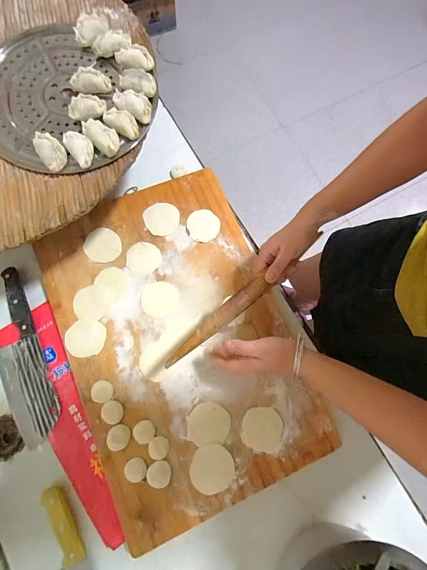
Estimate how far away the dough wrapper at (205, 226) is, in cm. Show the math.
Edges: (186, 226), (220, 226)
Physical size ~ 6.5 cm
Size in pixels = 220 - 186 = 34 px
Focal length ~ 270 px
Distance = focal length * physical size / size in pixels = 270 * 6.5 / 34 = 51.6 cm
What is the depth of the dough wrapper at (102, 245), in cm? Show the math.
Edges: (82, 245), (121, 245)
Physical size ~ 7.3 cm
Size in pixels = 121 - 82 = 39 px
Distance = focal length * physical size / size in pixels = 270 * 7.3 / 39 = 50.5 cm
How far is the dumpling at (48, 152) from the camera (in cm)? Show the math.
Edges: (35, 132), (63, 169)
Physical size ~ 6.3 cm
Size in pixels = sqrt((63 - 35)**2 + (169 - 132)**2) = 46 px
Distance = focal length * physical size / size in pixels = 270 * 6.3 / 46 = 37.0 cm
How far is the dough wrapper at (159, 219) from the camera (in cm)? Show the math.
Edges: (143, 219), (180, 219)
Physical size ~ 7.1 cm
Size in pixels = 180 - 143 = 37 px
Distance = focal length * physical size / size in pixels = 270 * 7.1 / 37 = 51.8 cm
